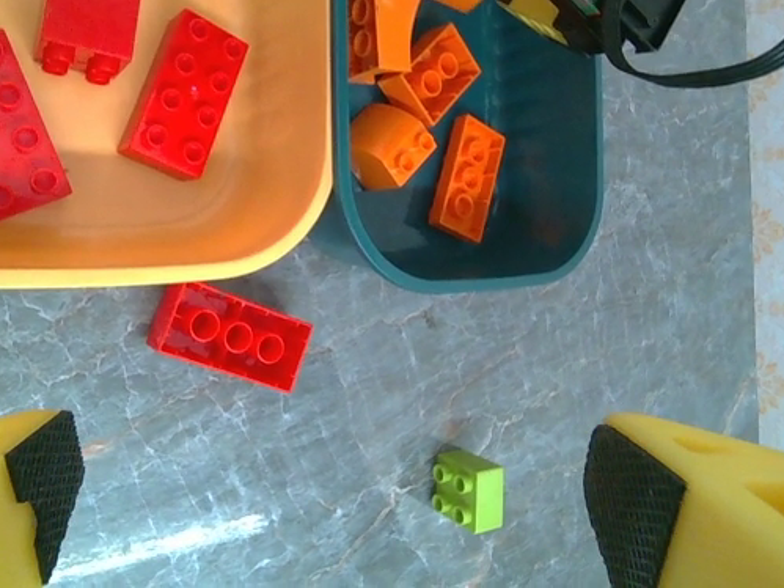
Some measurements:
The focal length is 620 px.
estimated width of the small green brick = 3.5 cm
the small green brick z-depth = 31.6 cm
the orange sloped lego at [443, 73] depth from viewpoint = 32.1 cm
